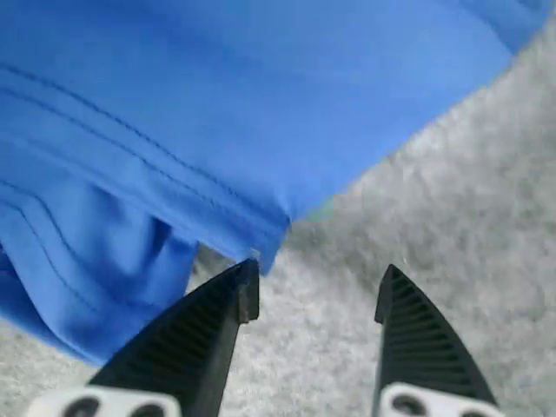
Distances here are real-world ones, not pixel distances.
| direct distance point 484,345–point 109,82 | 16.9 cm. |
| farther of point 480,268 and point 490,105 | Point 480,268. |
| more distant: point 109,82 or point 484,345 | Point 484,345. |
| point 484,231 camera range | 13.6 cm. |
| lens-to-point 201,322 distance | 10.1 cm. |
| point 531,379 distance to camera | 16.9 cm. |
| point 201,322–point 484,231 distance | 9.9 cm. |
